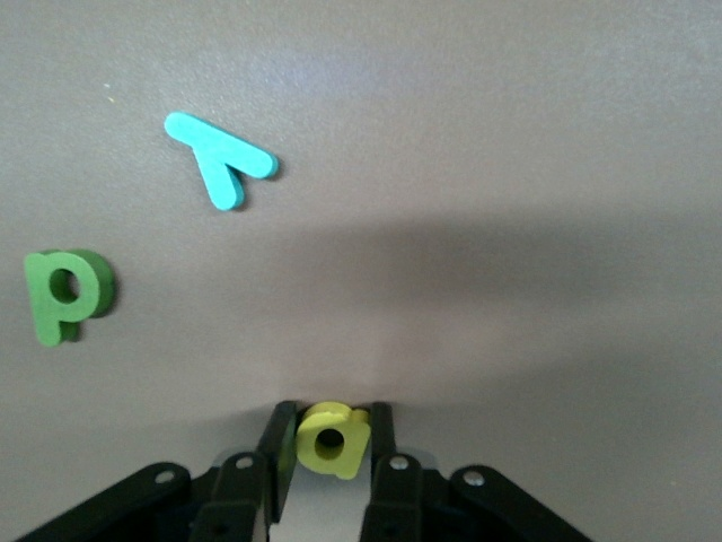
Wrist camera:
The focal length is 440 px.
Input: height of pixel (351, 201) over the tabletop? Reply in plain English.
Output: It's 0.0 cm up.
